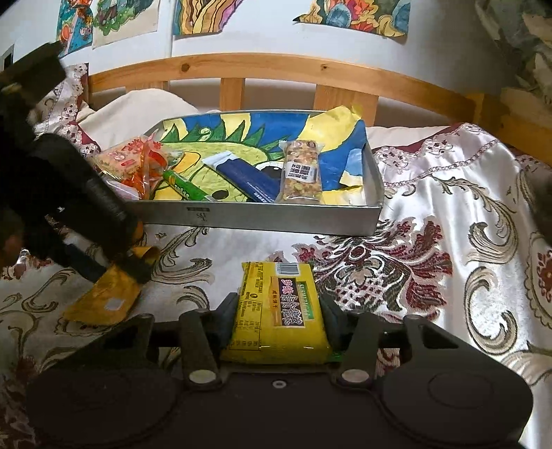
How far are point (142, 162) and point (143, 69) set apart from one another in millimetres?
346

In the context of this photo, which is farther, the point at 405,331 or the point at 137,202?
the point at 137,202

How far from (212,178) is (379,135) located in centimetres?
25.5

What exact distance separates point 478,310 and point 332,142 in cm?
30.0

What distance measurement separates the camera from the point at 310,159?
0.901 feet

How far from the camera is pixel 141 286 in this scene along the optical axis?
174 mm

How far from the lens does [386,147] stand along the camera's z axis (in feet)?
1.06

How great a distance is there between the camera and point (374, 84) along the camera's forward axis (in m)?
0.40

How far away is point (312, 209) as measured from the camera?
0.22 meters

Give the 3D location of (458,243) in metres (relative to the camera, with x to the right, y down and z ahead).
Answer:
(0.157, 0.014, 0.184)

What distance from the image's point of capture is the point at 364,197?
0.866ft

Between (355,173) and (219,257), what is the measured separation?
0.18 meters

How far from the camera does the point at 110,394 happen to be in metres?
0.04

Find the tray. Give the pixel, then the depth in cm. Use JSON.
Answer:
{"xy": [284, 221], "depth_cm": 23.5}

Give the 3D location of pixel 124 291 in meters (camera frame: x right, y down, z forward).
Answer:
(-0.112, 0.048, 0.165)

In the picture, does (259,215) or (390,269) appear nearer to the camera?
(390,269)

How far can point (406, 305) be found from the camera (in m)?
0.14

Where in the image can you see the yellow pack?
[278, 312]

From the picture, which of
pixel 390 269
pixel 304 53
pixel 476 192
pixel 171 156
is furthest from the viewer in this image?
pixel 304 53
